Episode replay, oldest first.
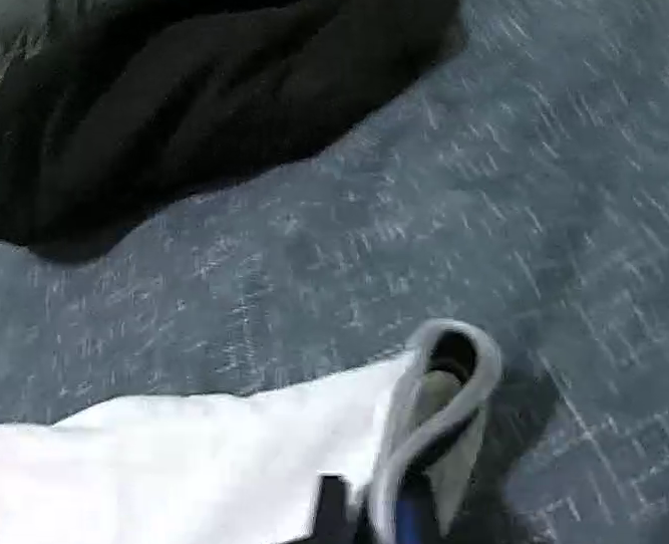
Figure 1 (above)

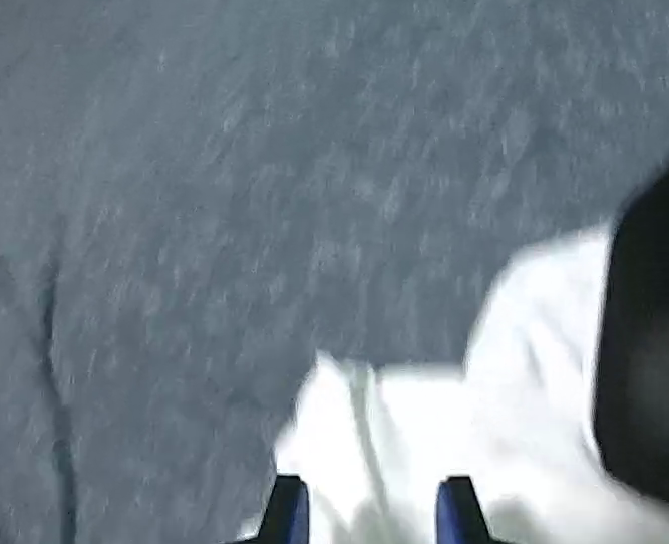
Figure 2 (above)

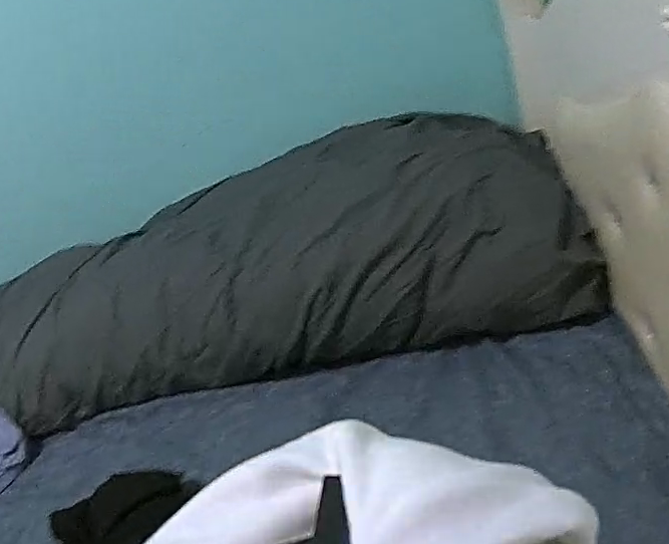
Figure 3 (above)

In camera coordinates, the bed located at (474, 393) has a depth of 73 centimeters.
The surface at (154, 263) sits 91 centimeters from the camera.
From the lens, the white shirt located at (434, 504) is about 10 centimeters away.
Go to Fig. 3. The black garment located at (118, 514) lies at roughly 67 centimeters from the camera.
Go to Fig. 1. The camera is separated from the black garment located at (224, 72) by 26 centimeters.
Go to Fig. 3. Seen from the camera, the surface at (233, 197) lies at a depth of 97 centimeters.
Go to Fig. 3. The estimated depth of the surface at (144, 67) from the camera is 101 centimeters.
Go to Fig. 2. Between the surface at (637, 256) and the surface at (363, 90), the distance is 15 centimeters.
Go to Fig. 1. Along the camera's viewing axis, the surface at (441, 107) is 23 centimeters out.
